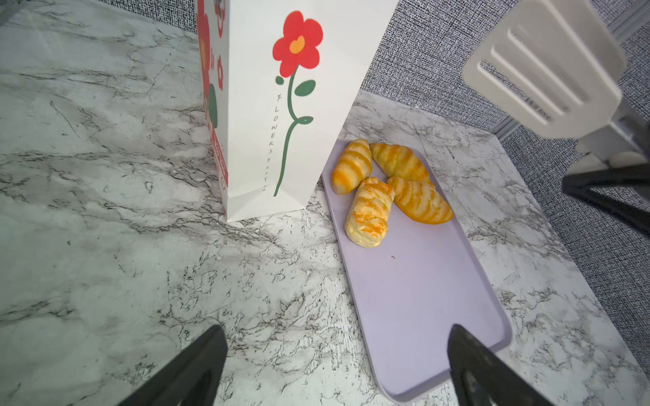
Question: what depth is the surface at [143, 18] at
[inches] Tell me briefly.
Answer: About 16.0in from the camera.

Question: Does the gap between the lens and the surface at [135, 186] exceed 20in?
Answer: no

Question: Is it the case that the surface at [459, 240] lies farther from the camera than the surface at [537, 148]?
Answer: no

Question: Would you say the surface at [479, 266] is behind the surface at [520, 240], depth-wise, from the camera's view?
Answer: no

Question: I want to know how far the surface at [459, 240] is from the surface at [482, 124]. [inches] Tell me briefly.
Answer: Somewhere around 21.8in.

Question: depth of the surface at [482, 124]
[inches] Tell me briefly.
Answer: About 31.0in.

